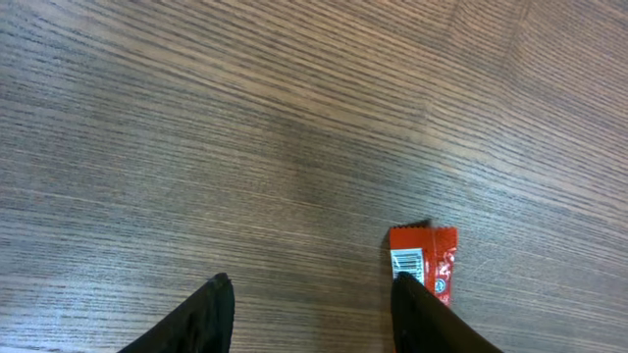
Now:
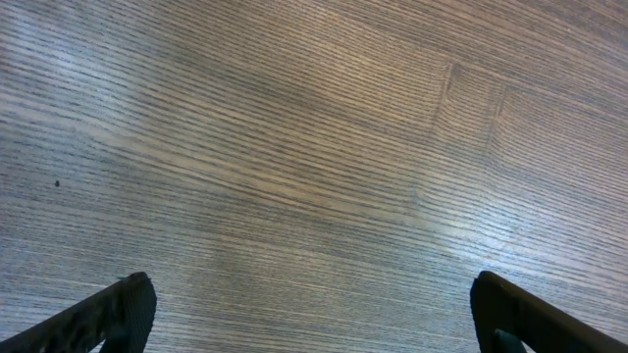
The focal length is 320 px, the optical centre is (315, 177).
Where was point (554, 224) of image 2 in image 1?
[567, 148]
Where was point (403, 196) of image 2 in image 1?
[411, 108]
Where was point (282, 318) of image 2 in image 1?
[273, 237]
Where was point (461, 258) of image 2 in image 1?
[467, 180]
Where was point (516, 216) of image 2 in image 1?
[529, 137]
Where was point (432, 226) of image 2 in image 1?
[439, 145]
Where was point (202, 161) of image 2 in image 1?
[178, 53]
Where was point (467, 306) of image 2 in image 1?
[468, 231]
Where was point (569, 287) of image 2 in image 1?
[572, 215]
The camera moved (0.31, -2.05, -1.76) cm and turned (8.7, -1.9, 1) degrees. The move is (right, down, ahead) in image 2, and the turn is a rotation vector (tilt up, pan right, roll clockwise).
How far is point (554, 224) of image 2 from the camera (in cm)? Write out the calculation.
In image 1: (567, 148)
Lens distortion: small
Without the rotation = (567, 148) rotated by (-8.7, 1.9, -1) degrees = (584, 192)
Parallax in y = 192 - 224 = -32 px
Pixels from centre = 192 - 177 = 15 px
Depth = (focal length · move down - pixels from centre · move ahead) / parallax = (320 · (-2.05) - 15 · (-1.76)) / (-32) = (-656 - (-26.4)) / (-32) = -629.6 / (-32) = 19.7 cm
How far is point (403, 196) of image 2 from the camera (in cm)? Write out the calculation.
In image 1: (411, 108)
Lens distortion: small
Without the rotation = (411, 108) rotated by (-8.7, 1.9, -1) degrees = (420, 155)
Parallax in y = 155 - 196 = -41 px
Pixels from centre = 155 - 177 = -22 px
Depth = (focal length · move down - pixels from centre · move ahead) / parallax = (320 · (-2.05) - (-22) · (-1.76)) / (-41) = (-656 - 38.72) / (-41) = -694.72 / (-41) = 16.9 cm
